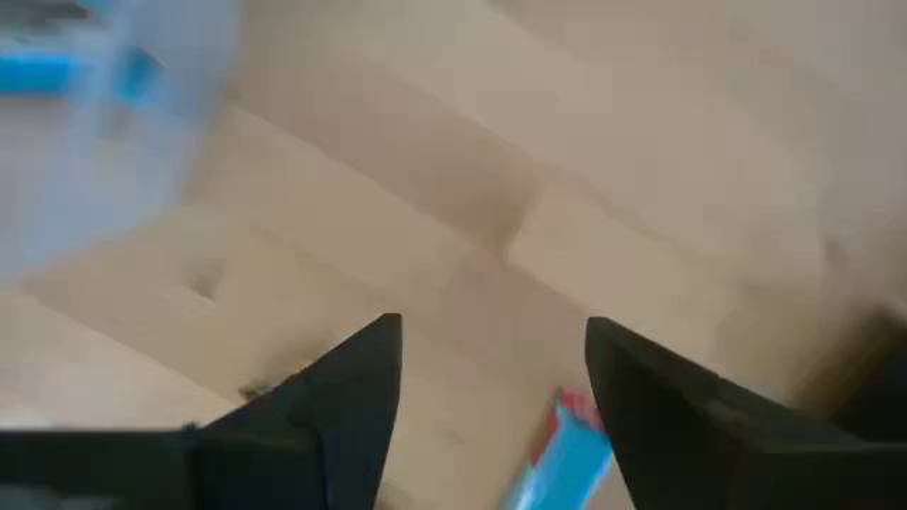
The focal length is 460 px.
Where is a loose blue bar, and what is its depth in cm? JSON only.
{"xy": [567, 454], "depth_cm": 23.0}
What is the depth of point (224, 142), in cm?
21.9
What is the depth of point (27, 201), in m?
0.232
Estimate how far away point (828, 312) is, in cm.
22.1
